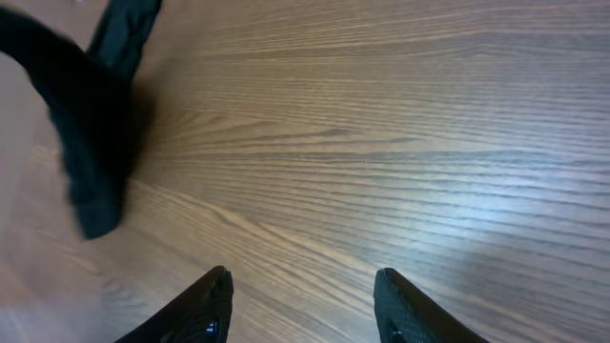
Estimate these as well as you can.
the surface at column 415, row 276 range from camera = 0.265 metres
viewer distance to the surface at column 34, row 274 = 0.632 metres
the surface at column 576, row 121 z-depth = 0.227 metres
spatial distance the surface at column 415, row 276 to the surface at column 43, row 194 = 0.790 metres
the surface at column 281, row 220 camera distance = 0.345 metres
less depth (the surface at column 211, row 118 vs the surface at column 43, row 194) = the surface at column 211, row 118
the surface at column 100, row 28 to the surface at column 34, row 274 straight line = 0.532 metres
